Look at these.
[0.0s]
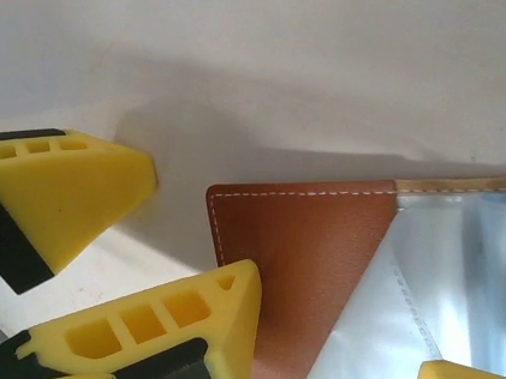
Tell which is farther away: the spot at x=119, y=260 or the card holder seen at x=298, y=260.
the spot at x=119, y=260
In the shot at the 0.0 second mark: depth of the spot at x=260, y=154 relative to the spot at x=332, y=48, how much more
24 mm
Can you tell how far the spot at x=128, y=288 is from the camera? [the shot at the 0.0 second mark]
216 mm
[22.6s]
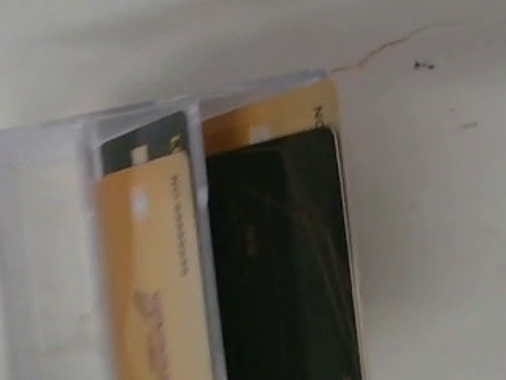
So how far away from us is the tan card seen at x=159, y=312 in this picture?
165 mm
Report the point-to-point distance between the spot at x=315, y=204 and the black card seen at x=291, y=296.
23 mm
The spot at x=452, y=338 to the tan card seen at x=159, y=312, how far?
94 mm
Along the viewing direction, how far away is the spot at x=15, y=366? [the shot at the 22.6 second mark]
219 mm
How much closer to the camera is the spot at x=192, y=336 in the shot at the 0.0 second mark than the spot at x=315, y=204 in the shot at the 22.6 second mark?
35 mm
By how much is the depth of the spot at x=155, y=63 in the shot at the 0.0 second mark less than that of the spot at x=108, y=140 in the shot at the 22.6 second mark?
29 mm
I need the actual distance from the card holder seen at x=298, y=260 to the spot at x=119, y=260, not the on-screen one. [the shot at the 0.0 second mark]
108 mm
